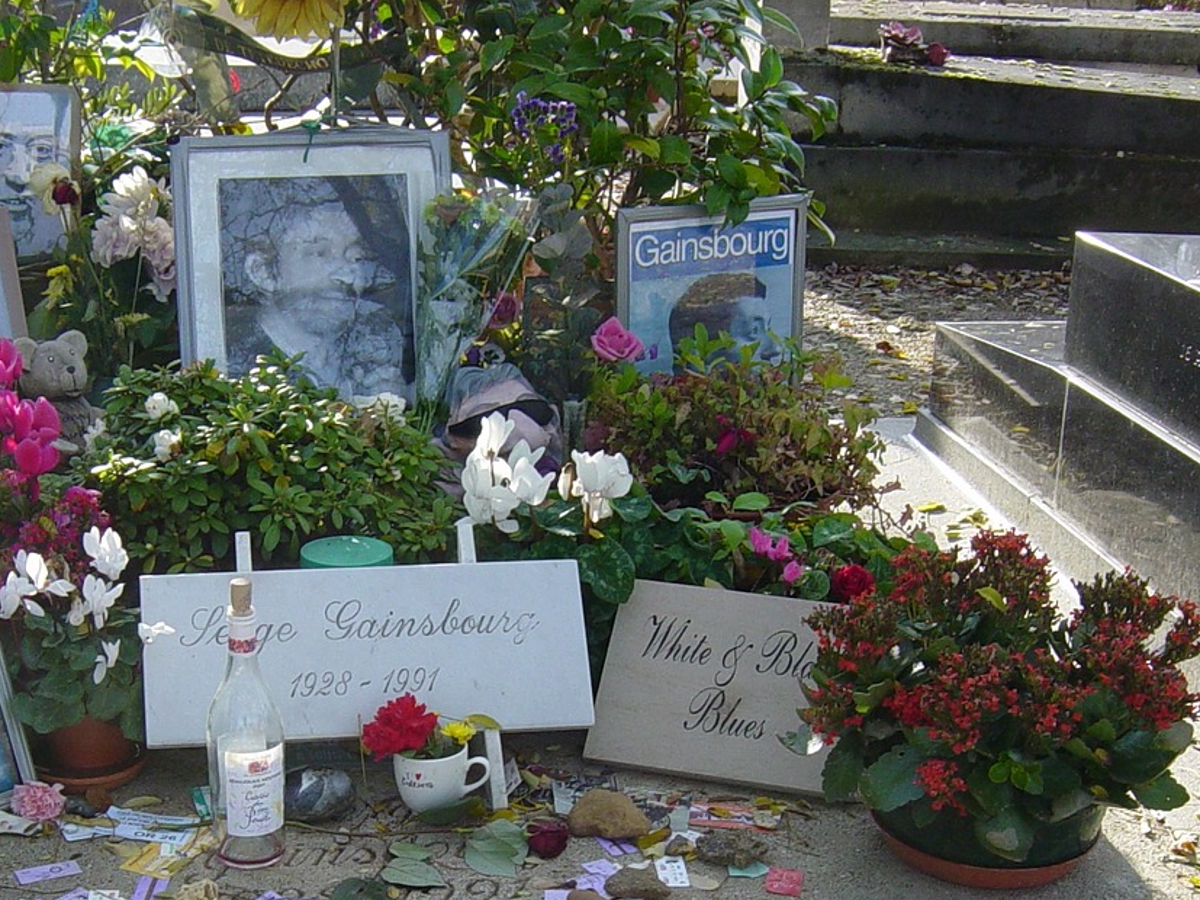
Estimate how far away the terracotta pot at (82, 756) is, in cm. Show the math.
Opposite edges: (36, 753), (142, 754)
True size ≈ 18.2 cm
Size in pixels = √((142 - 36)² + (754 - 753)²) = 106 px
Focal length ≈ 1650 px
Distance = focal length · true size / size in pixels = 1650 · 18.2 / 106 = 283.3 cm
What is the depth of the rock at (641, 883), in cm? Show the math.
Opposite edges: (603, 887), (668, 887)
True size ≈ 9.7 cm
Size in pixels = 668 - 603 = 65 px
Distance = focal length · true size / size in pixels = 1650 · 9.7 / 65 = 246.2 cm
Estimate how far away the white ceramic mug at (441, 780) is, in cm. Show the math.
Opposite edges: (394, 779), (490, 769)
True size ≈ 15.5 cm
Size in pixels = √((490 - 394)² + (779 - 769)²) = 97 px
Distance = focal length · true size / size in pixels = 1650 · 15.5 / 97 = 263.7 cm
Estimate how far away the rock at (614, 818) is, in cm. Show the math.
Opposite edges: (568, 814), (650, 822)
True size ≈ 13.5 cm
Size in pixels = √((650 - 568)² + (822 - 814)²) = 82 px
Distance = focal length · true size / size in pixels = 1650 · 13.5 / 82 = 271.6 cm
